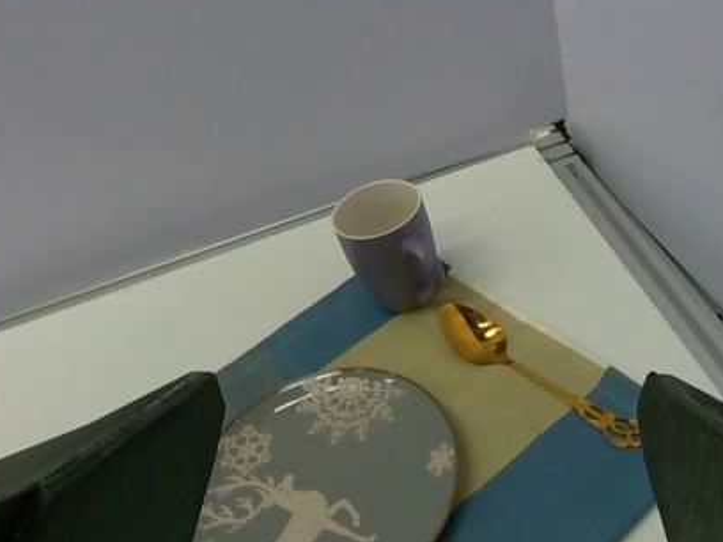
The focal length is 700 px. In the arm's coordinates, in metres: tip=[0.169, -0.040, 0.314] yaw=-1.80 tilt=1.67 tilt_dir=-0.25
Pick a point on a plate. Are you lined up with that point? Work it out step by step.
Plate: at (334, 479)
Spot straight below the gripper: below the picture
Gap right in the picture ≈ -0.151 m
Gap up in the picture ≈ 0.189 m
Picture right, in the arm's axes = (cos(yaw), sin(yaw)) = (cos(-1.80), sin(-1.80)) = (-0.227, -0.974)
Picture up, in the arm's axes = (-sin(yaw), cos(yaw)) = (0.974, -0.227)
Move = gap right · picture right + gap up · picture up = -0.151 · (-0.227, -0.974) + 0.189 · (0.974, -0.227) = (0.218, 0.104) m
New position = tip + move = (0.169, -0.040) + (0.218, 0.104) = (0.387, 0.064) m
Length of the move = √(0.218² + 0.104²) = 0.242 m
Lined up (within 0.02 m)? 0.242 ≥ 0.02, so no
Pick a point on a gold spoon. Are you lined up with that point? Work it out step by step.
Gold spoon: at (475, 337)
Spot straight below the gripper: below the picture
Gap right in the picture ≈ -0.035 m
Gap up in the picture ≈ 0.297 m
Picture right, in the arm's axes = (cos(yaw), sin(yaw)) = (cos(-1.80), sin(-1.80)) = (-0.227, -0.974)
Picture up, in the arm's axes = (-sin(yaw), cos(yaw)) = (0.974, -0.227)
Move = gap right · picture right + gap up · picture up = -0.035 · (-0.227, -0.974) + 0.297 · (0.974, -0.227) = (0.297, -0.033) m
New position = tip + move = (0.169, -0.040) + (0.297, -0.033) = (0.466, -0.073) m
Length of the move = √(0.297² + (-0.033)²) = 0.299 m
Lined up (within 0.02 m)? 0.299 ≥ 0.02, so no
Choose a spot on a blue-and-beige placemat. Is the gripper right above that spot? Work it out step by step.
Blue-and-beige placemat: at (550, 496)
Spot straight below the gripper: below the picture
Gap right in the picture ≈ 0.005 m
Gap up in the picture ≈ 0.153 m
Picture right, in the arm's axes = (cos(yaw), sin(yaw)) = (cos(-1.80), sin(-1.80)) = (-0.227, -0.974)
Picture up, in the arm's axes = (-sin(yaw), cos(yaw)) = (0.974, -0.227)
Move = gap right · picture right + gap up · picture up = 0.005 · (-0.227, -0.974) + 0.153 · (0.974, -0.227) = (0.148, -0.040) m
New position = tip + move = (0.169, -0.040) + (0.148, -0.040) = (0.317, -0.080) m
Length of the move = √(0.148² + (-0.040)²) = 0.153 m
Lined up (within 0.02 m)? 0.153 ≥ 0.02, so no
